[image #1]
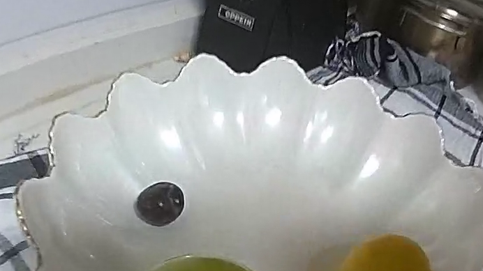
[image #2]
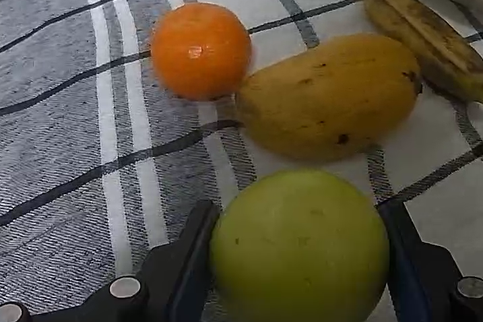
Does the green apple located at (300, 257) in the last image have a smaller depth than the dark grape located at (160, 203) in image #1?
yep
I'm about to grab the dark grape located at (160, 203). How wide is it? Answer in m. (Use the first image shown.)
0.031 metres
